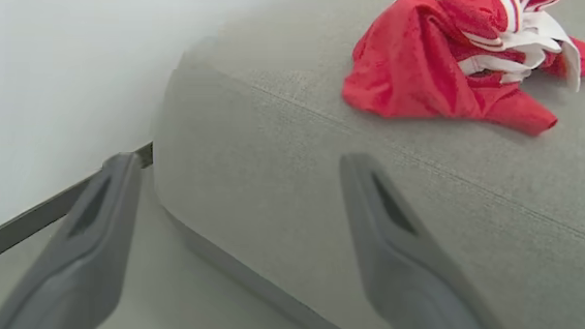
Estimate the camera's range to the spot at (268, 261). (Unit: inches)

Seen from the camera, the spot at (268, 261) lies at a depth of 22in.

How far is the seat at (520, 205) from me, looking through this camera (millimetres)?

Looking through the camera, the seat at (520, 205) is about 411mm away.

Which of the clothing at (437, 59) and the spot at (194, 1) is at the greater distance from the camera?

Of the two, the clothing at (437, 59) and the spot at (194, 1), the farther is the spot at (194, 1).

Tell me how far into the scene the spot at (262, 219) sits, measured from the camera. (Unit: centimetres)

Seen from the camera, the spot at (262, 219) lies at a depth of 54cm.

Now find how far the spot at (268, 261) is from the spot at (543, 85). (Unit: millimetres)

The actual distance between the spot at (543, 85) and the spot at (268, 261) is close to 329mm.

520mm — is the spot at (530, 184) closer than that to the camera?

yes

